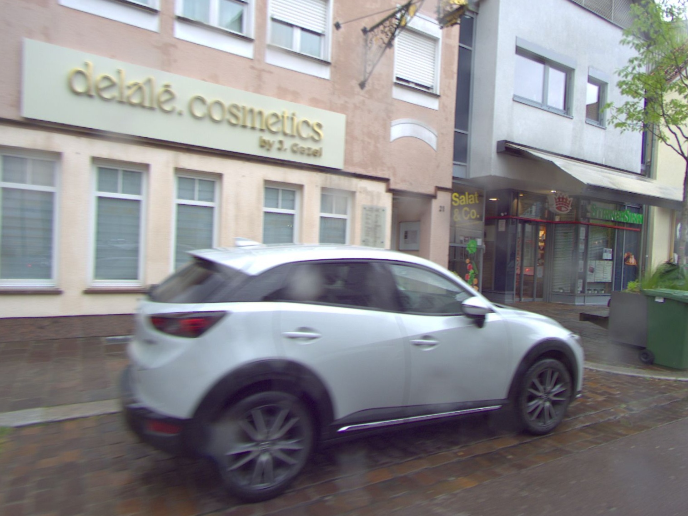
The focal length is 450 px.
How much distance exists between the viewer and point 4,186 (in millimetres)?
6215

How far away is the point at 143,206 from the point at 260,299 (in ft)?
16.7

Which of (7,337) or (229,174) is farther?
(229,174)

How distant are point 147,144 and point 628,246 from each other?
14031 millimetres

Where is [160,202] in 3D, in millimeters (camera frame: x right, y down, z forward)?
(-2855, -830, 7020)

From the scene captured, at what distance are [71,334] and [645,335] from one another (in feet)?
27.2

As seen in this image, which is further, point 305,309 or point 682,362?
point 682,362

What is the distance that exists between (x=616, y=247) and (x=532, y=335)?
1242cm

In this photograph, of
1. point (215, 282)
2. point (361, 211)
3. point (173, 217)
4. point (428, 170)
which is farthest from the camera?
point (428, 170)

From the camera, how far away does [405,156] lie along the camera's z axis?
9.46 m

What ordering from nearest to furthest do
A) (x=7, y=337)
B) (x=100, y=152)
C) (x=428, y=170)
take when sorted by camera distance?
(x=7, y=337) < (x=100, y=152) < (x=428, y=170)

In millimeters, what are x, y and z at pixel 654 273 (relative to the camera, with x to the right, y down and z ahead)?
(5281, 261, 7525)

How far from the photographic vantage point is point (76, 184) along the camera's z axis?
6.44 metres

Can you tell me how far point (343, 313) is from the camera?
297cm

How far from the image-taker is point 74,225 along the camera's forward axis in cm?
644

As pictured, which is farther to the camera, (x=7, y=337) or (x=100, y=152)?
(x=100, y=152)

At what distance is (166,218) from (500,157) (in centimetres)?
732

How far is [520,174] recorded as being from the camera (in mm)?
10586

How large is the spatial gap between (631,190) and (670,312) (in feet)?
12.6

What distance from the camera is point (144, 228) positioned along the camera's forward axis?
693cm

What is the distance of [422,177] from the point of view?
9.76 metres

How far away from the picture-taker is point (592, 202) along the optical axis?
41.0ft

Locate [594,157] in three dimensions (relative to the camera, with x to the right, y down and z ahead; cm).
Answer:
(681, -261, 1208)
